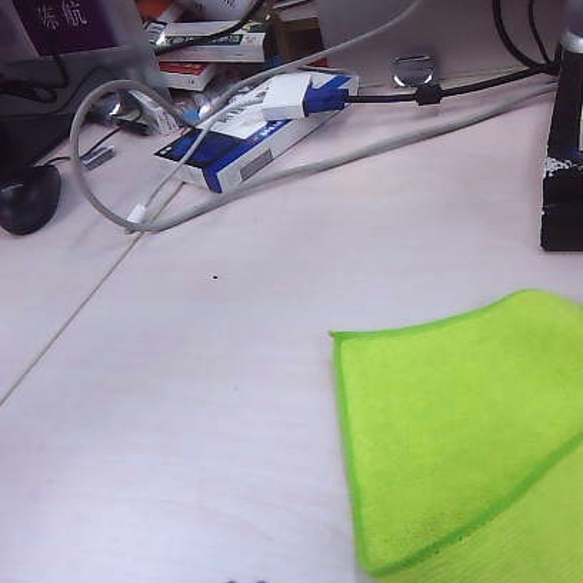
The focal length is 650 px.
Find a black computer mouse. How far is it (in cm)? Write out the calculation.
Location: (26, 197)
Edge pixels: (14, 174), (44, 225)
Apparent size = √((44 − 14)² + (225 − 174)²) = 59 px
Physical size ≈ 5.6 cm
Depth = focal length × physical size ÷ apparent size = 650 × 5.6 ÷ 59 = 61.7 cm
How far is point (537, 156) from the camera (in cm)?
49.8
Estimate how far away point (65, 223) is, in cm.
60.2
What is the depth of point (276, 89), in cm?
61.7
